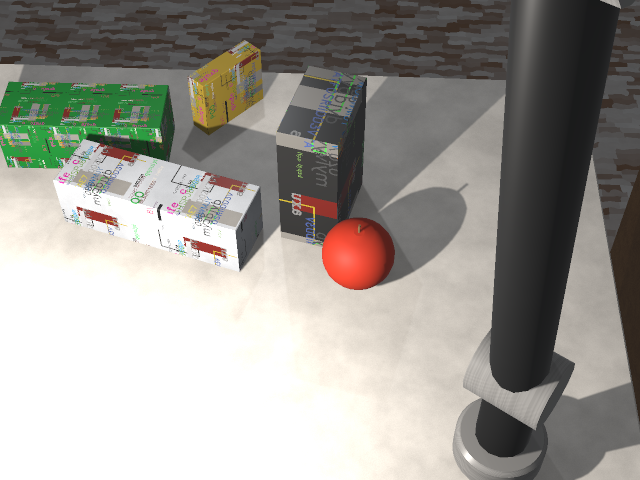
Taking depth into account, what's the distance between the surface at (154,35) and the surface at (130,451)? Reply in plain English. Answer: The Euclidean distance from the surface at (154,35) to the surface at (130,451) measures 171.3 cm.
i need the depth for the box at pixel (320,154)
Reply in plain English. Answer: Looking through the camera, the box at pixel (320,154) is about 97.7 cm away.
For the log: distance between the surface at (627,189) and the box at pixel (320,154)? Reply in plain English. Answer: Measured point to point, the surface at (627,189) and the box at pixel (320,154) are 133.9 cm apart.
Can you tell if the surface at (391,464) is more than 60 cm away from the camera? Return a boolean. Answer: True
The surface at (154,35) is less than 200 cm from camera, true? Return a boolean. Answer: False
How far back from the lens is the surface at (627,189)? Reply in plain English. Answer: Measured from the camera, the surface at (627,189) is 214.3 cm away.
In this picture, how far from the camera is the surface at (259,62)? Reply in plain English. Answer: The z-distance from the camera to the surface at (259,62) is 119.1 cm.
